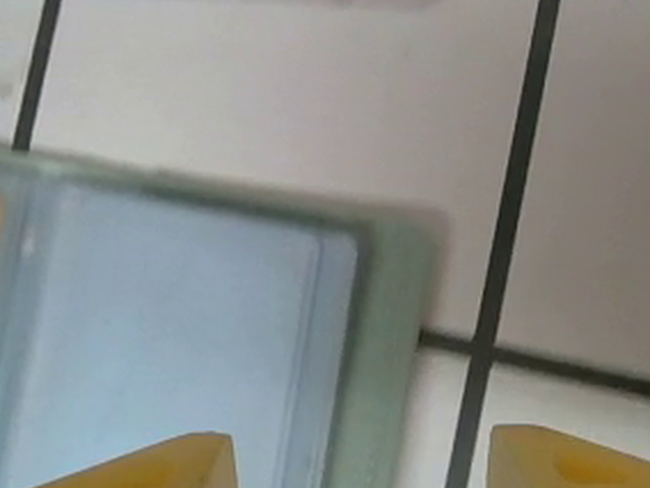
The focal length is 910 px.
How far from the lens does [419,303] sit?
166 mm

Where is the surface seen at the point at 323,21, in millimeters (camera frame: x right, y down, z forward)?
(0, -43, 172)

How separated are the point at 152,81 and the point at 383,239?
0.06 meters

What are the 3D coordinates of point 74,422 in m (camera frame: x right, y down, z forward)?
(-0.047, 0.033, 0.176)

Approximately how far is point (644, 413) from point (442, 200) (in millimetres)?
51

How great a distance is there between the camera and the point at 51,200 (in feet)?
0.58

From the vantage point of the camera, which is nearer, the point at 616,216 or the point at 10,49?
the point at 616,216

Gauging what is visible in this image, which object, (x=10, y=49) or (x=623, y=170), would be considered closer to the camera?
(x=623, y=170)

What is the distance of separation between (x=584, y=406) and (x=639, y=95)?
5.6 cm

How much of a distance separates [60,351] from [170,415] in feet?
0.08

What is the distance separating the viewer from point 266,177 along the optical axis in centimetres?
17.5

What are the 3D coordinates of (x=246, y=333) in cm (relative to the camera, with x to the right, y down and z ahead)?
(-1.4, 1.6, 16.9)

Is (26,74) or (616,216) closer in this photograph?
(616,216)

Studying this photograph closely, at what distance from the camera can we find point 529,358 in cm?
16.5

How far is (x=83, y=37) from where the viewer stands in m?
0.18

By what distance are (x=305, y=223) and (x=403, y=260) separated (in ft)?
0.07

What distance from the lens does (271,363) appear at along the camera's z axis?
0.17 meters

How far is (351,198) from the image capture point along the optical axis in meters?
0.17

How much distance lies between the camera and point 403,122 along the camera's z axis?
16.9 centimetres

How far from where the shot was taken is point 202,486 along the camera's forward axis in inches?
3.14

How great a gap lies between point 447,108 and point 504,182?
17 mm
